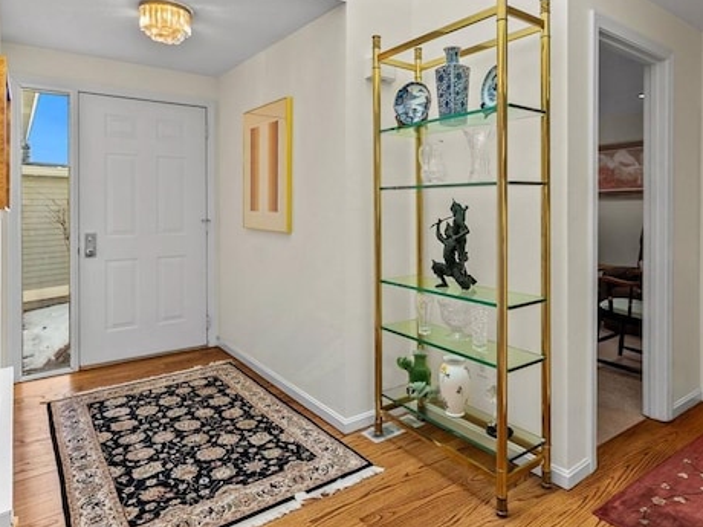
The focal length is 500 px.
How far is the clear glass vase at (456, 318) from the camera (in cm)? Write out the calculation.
Opposite edges: (454, 300), (454, 338)
True size: about 19.0 cm
Size in pixels = 338 - 300 = 38 px
Depth = focal length * true size / size in pixels = 500 * 19.0 / 38 = 250.0 cm
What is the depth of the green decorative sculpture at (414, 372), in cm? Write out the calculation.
Opposite edges: (412, 351), (427, 397)
True size: about 26.1 cm
Size in pixels = sqrt((427 - 412)^2 + (397 - 351)^2) = 48 px
Depth = focal length * true size / size in pixels = 500 * 26.1 / 48 = 271.9 cm
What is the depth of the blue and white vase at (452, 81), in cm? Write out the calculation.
Opposite edges: (452, 46), (452, 125)
True size: about 37.2 cm
Size in pixels = 125 - 46 = 79 px
Depth = focal length * true size / size in pixels = 500 * 37.2 / 79 = 235.4 cm
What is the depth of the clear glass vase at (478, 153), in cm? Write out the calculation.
Opposite edges: (479, 125), (484, 181)
True size: about 26.6 cm
Size in pixels = sqrt((484 - 479)^2 + (181 - 125)^2) = 56 px
Depth = focal length * true size / size in pixels = 500 * 26.6 / 56 = 237.5 cm
